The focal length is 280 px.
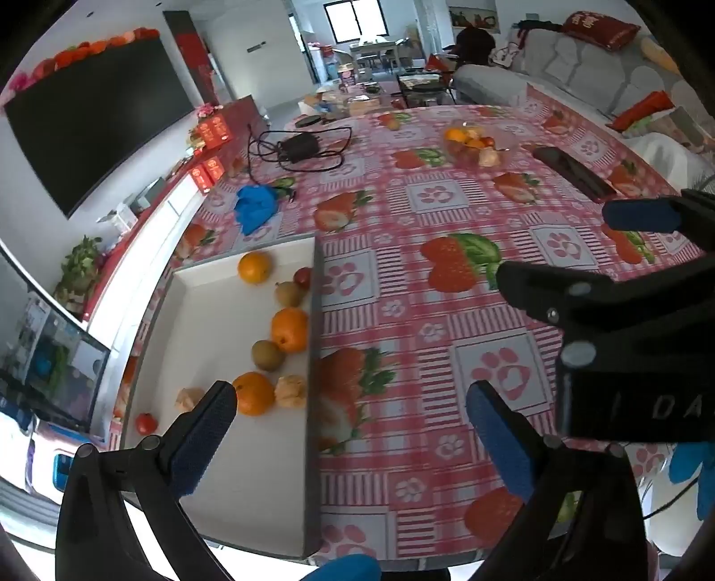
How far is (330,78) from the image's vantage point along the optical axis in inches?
153.26

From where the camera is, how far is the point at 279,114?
3.260 meters

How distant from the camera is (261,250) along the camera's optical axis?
0.952 feet

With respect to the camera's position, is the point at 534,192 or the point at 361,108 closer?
the point at 534,192

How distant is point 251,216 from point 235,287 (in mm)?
138

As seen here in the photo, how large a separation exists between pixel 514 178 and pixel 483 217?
0.122 meters

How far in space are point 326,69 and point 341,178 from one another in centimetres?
537.5

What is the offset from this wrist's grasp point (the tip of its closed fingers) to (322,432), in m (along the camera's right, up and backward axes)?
(-0.021, -0.061, -0.061)

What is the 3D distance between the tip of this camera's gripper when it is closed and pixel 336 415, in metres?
0.083

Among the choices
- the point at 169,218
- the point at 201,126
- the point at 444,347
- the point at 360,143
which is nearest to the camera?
the point at 444,347

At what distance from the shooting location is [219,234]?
1.301 feet

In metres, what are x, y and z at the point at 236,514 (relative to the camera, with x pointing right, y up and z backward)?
(-0.090, -0.165, -0.156)

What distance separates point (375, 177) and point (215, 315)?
29.5cm

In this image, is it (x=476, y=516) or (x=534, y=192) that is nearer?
(x=476, y=516)

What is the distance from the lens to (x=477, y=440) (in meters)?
0.160

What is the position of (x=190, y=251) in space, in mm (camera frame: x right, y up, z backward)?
(-249, 83, -371)

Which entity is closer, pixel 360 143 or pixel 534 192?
pixel 534 192

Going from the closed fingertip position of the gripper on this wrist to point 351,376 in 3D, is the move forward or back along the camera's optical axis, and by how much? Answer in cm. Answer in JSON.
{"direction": "forward", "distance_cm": 8.3}

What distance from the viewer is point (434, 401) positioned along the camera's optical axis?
0.609ft

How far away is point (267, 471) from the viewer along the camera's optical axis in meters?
0.176

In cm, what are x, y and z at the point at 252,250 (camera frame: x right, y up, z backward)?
(-11.0, 6.2, -29.2)

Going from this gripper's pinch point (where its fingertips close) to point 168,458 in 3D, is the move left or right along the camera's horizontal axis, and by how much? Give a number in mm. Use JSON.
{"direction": "left", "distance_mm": 51}

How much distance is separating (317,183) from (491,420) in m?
0.417

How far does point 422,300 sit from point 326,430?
0.136 m

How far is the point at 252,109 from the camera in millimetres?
2217

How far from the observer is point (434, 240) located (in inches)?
10.95

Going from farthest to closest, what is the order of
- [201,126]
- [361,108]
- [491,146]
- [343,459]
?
[201,126] → [361,108] → [491,146] → [343,459]
